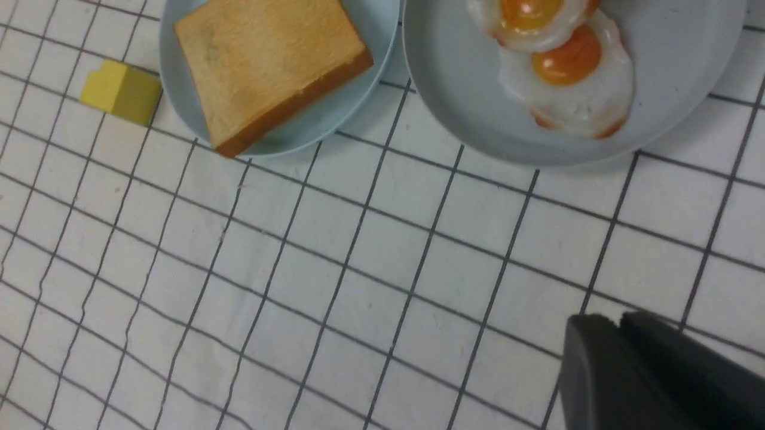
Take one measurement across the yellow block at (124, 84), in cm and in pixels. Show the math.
True size ≈ 3.7 cm
Opposite edges: (112, 114), (131, 67)
Apparent size = √((131 − 112)² + (114 − 67)²) = 51 px
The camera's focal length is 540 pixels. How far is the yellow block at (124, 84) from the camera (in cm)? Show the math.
Distance from the camera = focal length × true size / apparent size = 540 × 3.7 / 51 = 39.2 cm
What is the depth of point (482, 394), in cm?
31.5
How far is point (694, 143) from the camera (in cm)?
29.6
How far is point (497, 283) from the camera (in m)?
0.320
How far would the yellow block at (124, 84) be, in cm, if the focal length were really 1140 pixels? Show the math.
Distance from the camera = focal length × true size / apparent size = 1140 × 3.7 / 51 = 82.7 cm
